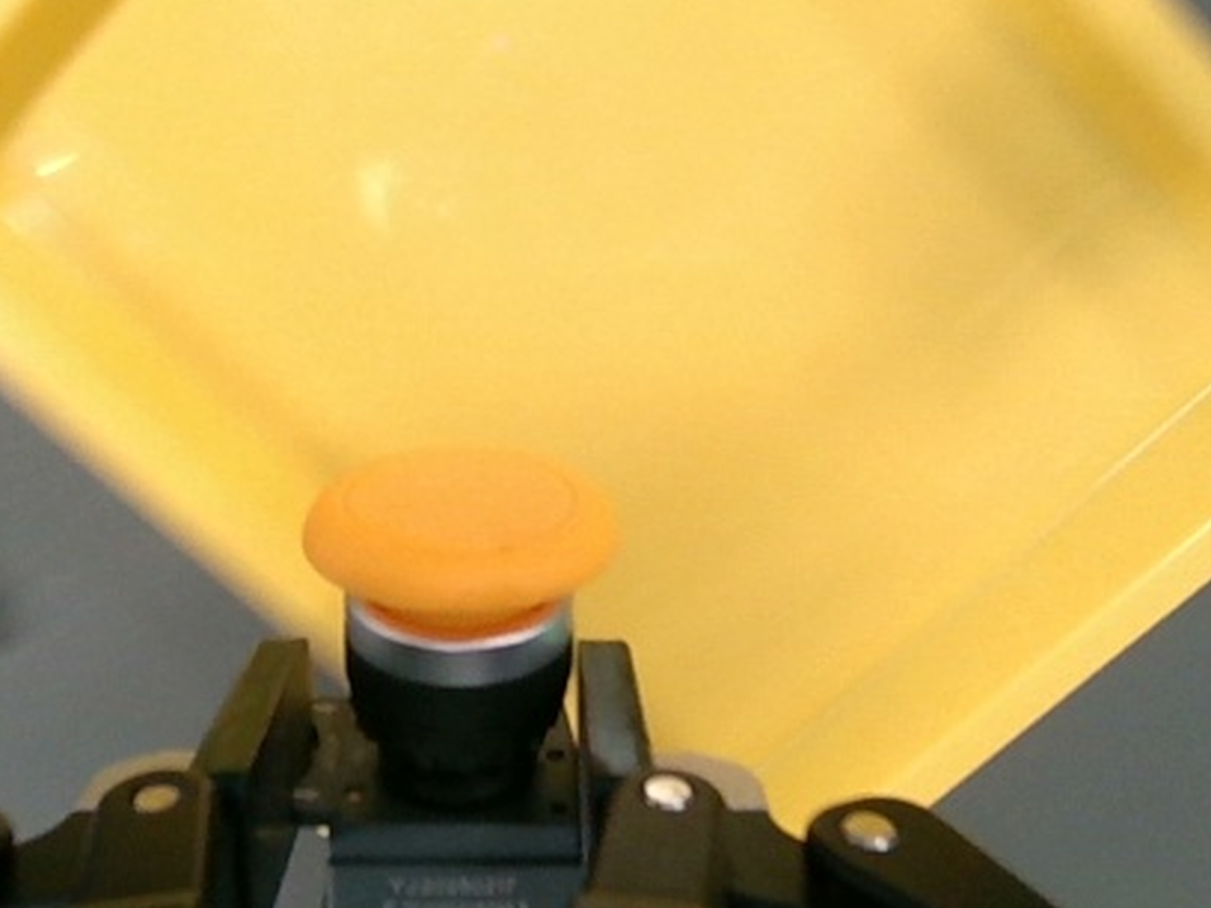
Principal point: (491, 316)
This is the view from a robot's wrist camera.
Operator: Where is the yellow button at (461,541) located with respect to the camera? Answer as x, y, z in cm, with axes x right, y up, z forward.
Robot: (-0.4, -2.7, 14.0)
